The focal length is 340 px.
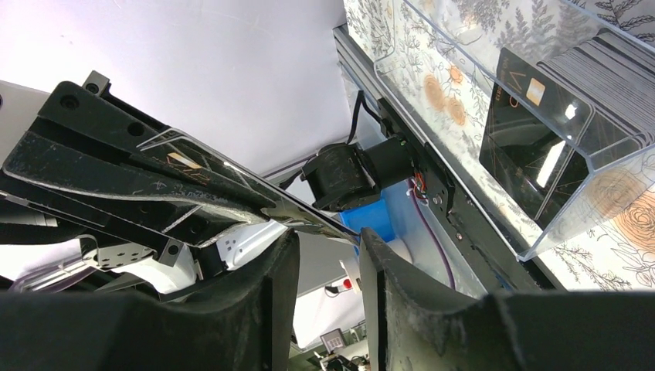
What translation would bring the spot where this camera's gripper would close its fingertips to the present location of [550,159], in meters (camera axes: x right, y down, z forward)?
(0.107, -0.033, 0.011)

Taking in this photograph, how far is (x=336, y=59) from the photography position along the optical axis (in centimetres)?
68.4

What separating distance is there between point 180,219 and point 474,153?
0.860 feet

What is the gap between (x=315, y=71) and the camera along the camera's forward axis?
686 millimetres

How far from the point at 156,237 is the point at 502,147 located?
0.216 meters

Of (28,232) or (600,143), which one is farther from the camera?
(28,232)

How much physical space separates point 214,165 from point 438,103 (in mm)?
269

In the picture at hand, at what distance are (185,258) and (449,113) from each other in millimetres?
385

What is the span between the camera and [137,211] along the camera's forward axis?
186mm

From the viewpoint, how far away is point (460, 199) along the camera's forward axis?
1.283 ft

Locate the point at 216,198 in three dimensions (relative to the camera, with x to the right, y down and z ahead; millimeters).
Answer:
(-53, 4, 156)

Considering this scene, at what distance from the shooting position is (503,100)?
0.176m

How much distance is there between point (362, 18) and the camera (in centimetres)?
45.4

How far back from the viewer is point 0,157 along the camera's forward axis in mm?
167

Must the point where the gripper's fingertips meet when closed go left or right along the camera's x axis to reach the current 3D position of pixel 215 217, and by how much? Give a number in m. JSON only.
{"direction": "left", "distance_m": 0.066}

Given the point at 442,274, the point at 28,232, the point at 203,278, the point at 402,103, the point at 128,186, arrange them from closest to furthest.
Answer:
the point at 128,186
the point at 28,232
the point at 402,103
the point at 203,278
the point at 442,274

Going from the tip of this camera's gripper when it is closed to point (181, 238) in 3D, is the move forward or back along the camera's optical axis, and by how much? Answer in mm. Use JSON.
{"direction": "forward", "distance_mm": 51}

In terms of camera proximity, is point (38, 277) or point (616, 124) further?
point (38, 277)

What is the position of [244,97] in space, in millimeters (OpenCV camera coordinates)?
(-173, -184, 670)

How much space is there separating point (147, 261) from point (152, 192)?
26.4 centimetres

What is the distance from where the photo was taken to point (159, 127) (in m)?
0.204

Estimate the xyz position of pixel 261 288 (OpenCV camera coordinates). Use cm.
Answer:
(-1.6, 2.4, 7.9)

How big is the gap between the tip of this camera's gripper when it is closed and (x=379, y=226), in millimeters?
707

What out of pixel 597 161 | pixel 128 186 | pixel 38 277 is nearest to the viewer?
pixel 597 161

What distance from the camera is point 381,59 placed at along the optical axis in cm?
45.3

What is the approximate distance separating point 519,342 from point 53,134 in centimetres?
20.7

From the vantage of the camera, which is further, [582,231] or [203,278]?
[203,278]
